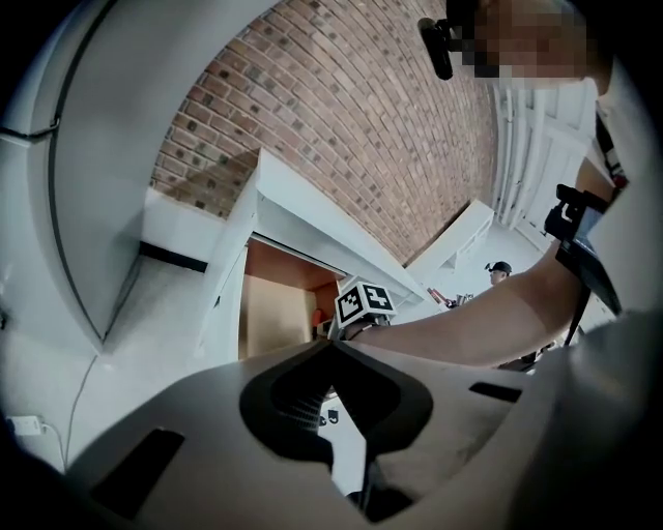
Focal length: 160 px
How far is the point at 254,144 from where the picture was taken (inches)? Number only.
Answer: 20.4
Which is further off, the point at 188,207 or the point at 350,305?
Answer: point at 188,207
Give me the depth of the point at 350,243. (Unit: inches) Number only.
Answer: 10.4
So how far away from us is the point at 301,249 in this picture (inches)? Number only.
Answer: 12.3
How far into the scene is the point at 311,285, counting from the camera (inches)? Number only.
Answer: 18.5
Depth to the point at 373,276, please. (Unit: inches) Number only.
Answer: 19.3
